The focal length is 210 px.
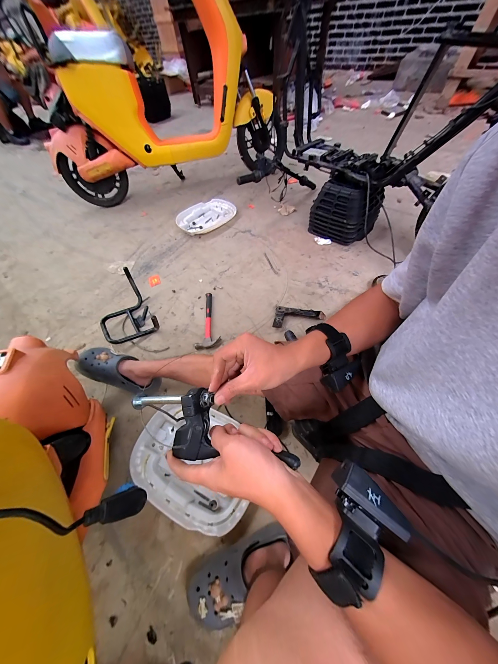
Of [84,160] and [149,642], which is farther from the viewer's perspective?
[84,160]

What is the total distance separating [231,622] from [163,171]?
7.415ft

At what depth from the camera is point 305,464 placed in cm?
59.0

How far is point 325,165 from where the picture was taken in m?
0.928

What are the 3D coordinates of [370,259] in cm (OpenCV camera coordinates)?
(55.6, -33.0, 96.3)

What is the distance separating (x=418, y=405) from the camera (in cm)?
24.2

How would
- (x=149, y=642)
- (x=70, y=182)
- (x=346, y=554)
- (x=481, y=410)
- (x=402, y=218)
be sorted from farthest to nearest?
(x=70, y=182), (x=402, y=218), (x=149, y=642), (x=481, y=410), (x=346, y=554)

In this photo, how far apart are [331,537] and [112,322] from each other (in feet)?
3.266

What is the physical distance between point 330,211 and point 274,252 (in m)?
0.309

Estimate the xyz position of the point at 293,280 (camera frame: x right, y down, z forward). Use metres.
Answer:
(0.204, -0.238, 0.970)

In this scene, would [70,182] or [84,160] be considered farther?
[70,182]

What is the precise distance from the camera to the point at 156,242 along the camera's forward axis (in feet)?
3.877

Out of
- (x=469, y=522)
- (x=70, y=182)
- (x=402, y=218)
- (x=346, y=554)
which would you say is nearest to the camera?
(x=346, y=554)

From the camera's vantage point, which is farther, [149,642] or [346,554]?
[149,642]

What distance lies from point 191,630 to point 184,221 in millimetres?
1492

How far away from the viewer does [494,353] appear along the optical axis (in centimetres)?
19.3

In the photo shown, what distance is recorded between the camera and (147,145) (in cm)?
122.7

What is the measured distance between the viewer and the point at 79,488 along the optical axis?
1.378ft

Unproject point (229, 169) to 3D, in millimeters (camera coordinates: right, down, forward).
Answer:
(-152, -1277, 1652)

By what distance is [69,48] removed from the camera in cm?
94.6

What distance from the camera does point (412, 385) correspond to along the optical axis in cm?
25.6

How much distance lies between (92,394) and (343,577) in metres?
0.899

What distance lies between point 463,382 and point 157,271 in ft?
3.775
